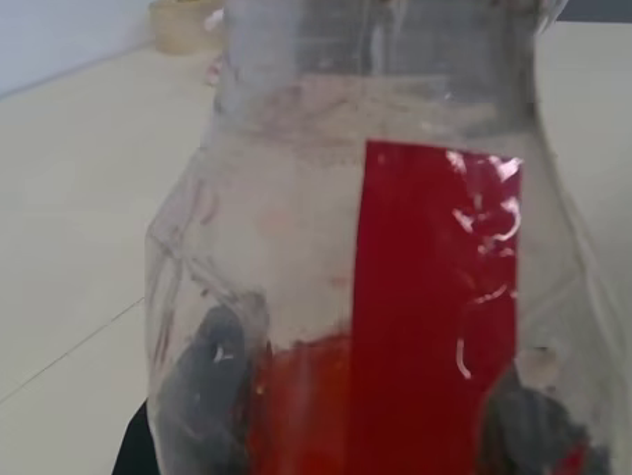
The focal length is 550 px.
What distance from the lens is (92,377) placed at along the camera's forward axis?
0.22 m

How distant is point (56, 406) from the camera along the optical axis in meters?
0.20

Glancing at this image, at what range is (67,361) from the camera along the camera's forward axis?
22.5 centimetres

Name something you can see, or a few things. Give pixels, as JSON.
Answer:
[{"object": "red-orange drink", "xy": [303, 467]}, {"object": "bottle", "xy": [385, 272]}]

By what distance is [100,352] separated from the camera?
22.8cm

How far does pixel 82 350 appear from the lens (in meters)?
0.23

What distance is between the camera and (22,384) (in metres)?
0.22

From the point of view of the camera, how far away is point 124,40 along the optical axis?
0.69 metres
